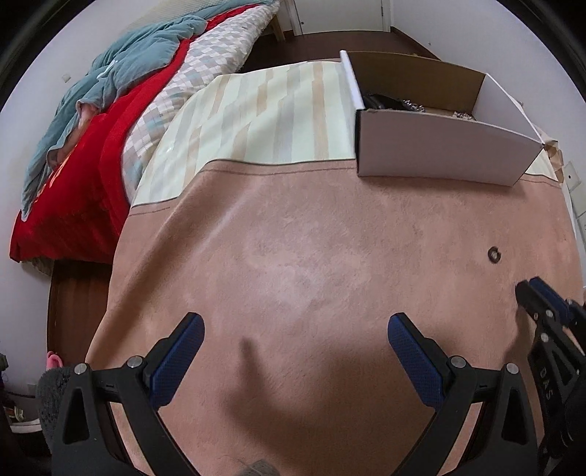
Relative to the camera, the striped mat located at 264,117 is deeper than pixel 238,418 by 7.8 centimetres.
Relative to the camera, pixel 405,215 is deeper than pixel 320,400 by 3.3 centimetres.
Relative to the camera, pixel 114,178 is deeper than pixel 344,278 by 9.2 centimetres.
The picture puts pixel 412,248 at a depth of 15.2 centimetres.
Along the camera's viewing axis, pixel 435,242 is 14.9 centimetres out.
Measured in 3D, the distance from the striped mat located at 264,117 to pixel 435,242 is 20.5 centimetres.
